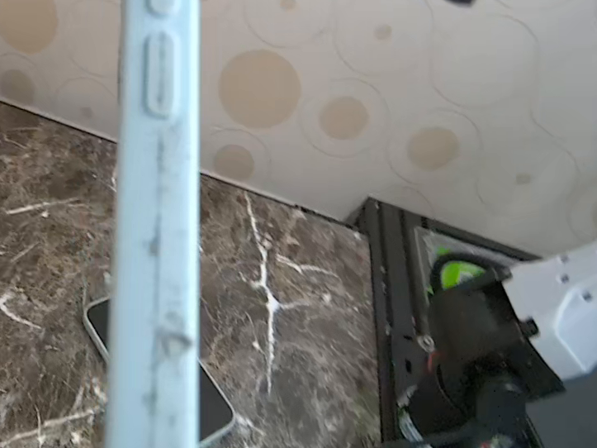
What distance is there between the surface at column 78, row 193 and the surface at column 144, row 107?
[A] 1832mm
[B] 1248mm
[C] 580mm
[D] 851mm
C
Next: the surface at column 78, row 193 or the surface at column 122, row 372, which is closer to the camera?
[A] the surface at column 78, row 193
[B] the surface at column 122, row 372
B
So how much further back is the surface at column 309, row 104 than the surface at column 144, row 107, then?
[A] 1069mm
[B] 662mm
B
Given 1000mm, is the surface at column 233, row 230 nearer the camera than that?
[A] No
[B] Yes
B
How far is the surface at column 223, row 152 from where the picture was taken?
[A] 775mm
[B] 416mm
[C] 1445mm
A
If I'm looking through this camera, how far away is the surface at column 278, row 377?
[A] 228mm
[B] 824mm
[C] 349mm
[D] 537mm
D
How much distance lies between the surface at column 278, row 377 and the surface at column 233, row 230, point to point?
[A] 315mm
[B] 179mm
B
